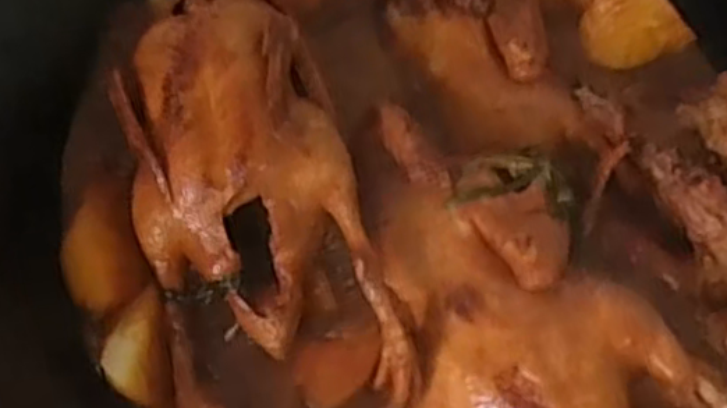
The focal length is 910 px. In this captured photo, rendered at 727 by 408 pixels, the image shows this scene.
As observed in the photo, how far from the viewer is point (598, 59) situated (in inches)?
29.18

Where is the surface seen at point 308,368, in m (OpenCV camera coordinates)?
(-0.038, 0.112, 0.610)

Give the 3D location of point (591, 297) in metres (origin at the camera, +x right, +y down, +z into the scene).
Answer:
(0.138, 0.058, 0.576)

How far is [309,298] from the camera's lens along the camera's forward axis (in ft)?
2.038

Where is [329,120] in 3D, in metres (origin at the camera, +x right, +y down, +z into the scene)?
(-0.024, -0.056, 0.621)

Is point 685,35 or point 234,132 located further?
point 685,35

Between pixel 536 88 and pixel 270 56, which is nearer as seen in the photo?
pixel 270 56

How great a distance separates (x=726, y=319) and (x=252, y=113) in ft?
1.135

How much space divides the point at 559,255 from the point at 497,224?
46mm

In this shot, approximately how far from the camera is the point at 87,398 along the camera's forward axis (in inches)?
22.10

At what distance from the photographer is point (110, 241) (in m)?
0.610

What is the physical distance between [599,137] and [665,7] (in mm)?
127

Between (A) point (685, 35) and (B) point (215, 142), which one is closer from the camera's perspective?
(B) point (215, 142)

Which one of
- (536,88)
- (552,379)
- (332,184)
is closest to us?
(552,379)

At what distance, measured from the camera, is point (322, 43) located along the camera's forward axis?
0.733m

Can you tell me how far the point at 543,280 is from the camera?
0.572 m

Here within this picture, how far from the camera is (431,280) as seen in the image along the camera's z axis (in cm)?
60.2

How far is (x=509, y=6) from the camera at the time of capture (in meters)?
0.726

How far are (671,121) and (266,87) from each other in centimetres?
30.5

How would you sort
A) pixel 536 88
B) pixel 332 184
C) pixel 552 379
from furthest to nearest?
pixel 536 88
pixel 332 184
pixel 552 379

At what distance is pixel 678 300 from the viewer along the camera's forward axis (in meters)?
0.650

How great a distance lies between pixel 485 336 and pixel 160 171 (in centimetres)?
23.6

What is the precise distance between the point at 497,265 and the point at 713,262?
15.8 cm
